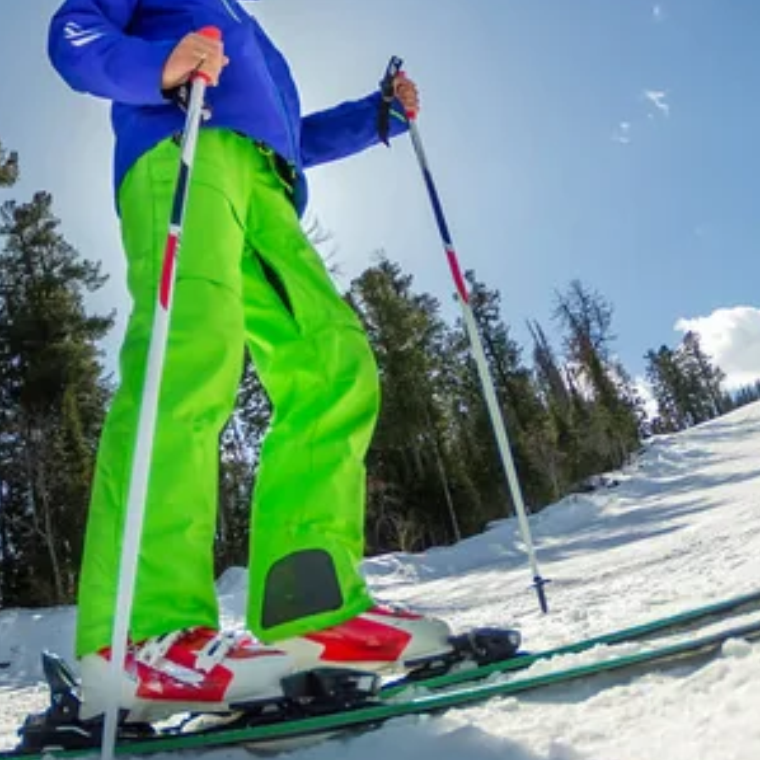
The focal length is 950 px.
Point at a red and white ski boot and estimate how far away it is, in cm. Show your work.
Location: (184, 674)
Edges: (82, 685), (293, 664)
Apparent size = √((293 − 82)² + (685 − 664)²) = 212 px
Real size ≈ 32.7 cm
Depth = focal length × real size ÷ apparent size = 950 × 32.7 ÷ 212 = 146.5 cm
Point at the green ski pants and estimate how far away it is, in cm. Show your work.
Location: (199, 400)
Edges: (235, 135), (260, 634)
Apparent size = √((260 − 235)² + (634 − 135)²) = 500 px
Real size ≈ 91.8 cm
Depth = focal length × real size ÷ apparent size = 950 × 91.8 ÷ 500 = 174.4 cm
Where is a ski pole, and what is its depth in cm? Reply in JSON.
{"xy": [146, 441], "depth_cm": 142.5}
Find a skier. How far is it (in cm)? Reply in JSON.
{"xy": [217, 324], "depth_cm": 166.6}
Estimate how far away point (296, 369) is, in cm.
190.9
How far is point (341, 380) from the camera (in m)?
1.85
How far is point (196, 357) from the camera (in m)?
1.63
